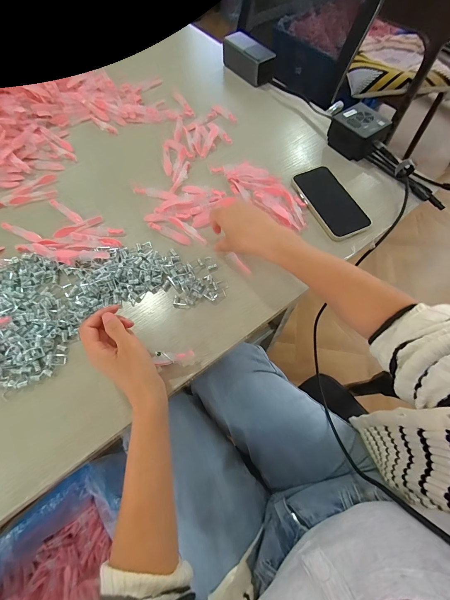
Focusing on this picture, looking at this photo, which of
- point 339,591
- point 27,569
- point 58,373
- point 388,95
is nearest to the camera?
point 339,591

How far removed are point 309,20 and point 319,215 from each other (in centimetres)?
154.4

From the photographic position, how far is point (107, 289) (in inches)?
15.70

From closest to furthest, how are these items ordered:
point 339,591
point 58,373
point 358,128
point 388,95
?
point 339,591, point 58,373, point 358,128, point 388,95

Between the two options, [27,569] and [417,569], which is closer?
[417,569]

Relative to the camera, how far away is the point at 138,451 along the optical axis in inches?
11.25

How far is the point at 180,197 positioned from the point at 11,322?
12.00 inches

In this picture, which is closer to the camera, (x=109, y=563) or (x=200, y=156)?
(x=109, y=563)

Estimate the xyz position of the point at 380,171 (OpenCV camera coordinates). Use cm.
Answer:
(27.2, -22.5, 49.3)

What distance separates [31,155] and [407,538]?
735mm

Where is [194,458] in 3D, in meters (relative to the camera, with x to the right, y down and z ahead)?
(-0.042, 0.216, 0.384)

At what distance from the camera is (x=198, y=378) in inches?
16.28

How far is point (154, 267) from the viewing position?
1.364ft

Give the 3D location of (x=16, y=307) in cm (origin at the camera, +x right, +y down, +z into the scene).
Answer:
(-28.7, 1.0, 38.7)

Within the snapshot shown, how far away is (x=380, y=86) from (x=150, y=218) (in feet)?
3.865

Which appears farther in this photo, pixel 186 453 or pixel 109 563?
pixel 186 453

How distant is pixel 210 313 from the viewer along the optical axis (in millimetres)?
393

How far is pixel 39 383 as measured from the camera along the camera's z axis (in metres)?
0.354

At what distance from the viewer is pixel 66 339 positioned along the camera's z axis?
376mm

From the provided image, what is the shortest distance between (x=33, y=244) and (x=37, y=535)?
65.2 cm

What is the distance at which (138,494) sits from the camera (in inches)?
10.89

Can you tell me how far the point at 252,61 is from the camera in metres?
0.579

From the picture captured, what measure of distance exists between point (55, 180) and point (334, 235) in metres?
0.489
